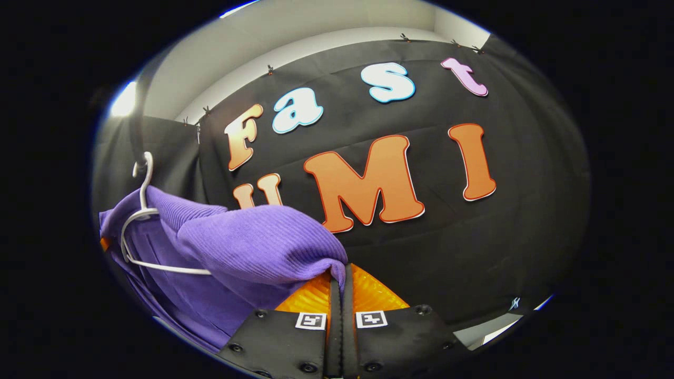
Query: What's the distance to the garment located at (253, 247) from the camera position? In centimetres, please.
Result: Roughly 10.2 cm
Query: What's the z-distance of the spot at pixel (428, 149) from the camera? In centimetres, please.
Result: Roughly 49.6 cm
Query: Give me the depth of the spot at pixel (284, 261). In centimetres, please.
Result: Roughly 10.0 cm
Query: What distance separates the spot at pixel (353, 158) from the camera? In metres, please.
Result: Roughly 0.558 m
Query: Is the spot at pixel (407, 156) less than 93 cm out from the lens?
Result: Yep
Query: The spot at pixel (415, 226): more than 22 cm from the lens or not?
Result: Yep
